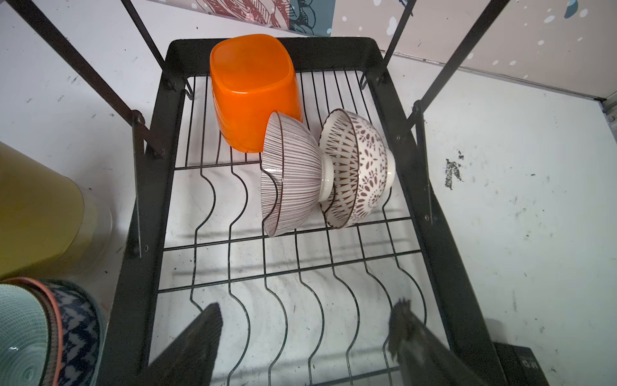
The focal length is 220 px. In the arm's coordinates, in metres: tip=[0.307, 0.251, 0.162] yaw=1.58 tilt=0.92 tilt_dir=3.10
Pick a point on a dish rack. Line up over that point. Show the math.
Dish rack: at (305, 327)
Spot straight below the gripper: (296, 307)
Error right in the image ≈ 0.009 m
Error up in the image ≈ -0.016 m
Image right, in the arm's axes = (cos(yaw), sin(yaw)) = (cos(1.58), sin(1.58)) = (-0.009, 1.000)
Image up, in the arm's axes = (-sin(yaw), cos(yaw)) = (-1.000, -0.009)
Move = error right × image right + error up × image up = 0.009 × (-0.009, 1.000) + (-0.016) × (-1.000, -0.009) = (0.016, 0.009) m
Target = tip + move = (0.307, 0.251) + (0.016, 0.009) = (0.323, 0.260) m
Length of the move = √(0.016² + 0.009²) = 0.018 m
Lined up to begin with (within 0.02 m)? 0.018 < 0.02, so yes
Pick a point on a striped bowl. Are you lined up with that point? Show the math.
Striped bowl: at (296, 166)
Spot straight below the gripper: (296, 307)
Error right in the image ≈ -0.003 m
Error up in the image ≈ 0.095 m
Image right, in the arm's axes = (cos(yaw), sin(yaw)) = (cos(1.58), sin(1.58)) = (-0.009, 1.000)
Image up, in the arm's axes = (-sin(yaw), cos(yaw)) = (-1.000, -0.009)
Move = error right × image right + error up × image up = -0.003 × (-0.009, 1.000) + 0.095 × (-1.000, -0.009) = (-0.095, -0.004) m
Target = tip + move = (0.307, 0.251) + (-0.095, -0.004) = (0.212, 0.247) m
Length of the move = √((-0.095)² + (-0.004)²) = 0.095 m
Lined up (within 0.02 m)? 0.095 ≥ 0.02, so no
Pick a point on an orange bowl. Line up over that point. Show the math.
Orange bowl: at (251, 66)
Spot straight below the gripper: (296, 307)
Error right in the image ≈ -0.051 m
Error up in the image ≈ 0.211 m
Image right, in the arm's axes = (cos(yaw), sin(yaw)) = (cos(1.58), sin(1.58)) = (-0.009, 1.000)
Image up, in the arm's axes = (-sin(yaw), cos(yaw)) = (-1.000, -0.009)
Move = error right × image right + error up × image up = -0.051 × (-0.009, 1.000) + 0.211 × (-1.000, -0.009) = (-0.211, -0.053) m
Target = tip + move = (0.307, 0.251) + (-0.211, -0.053) = (0.096, 0.198) m
Length of the move = √((-0.211)² + (-0.053)²) = 0.218 m
Lined up to begin with (within 0.02 m)? 0.218 ≥ 0.02, so no
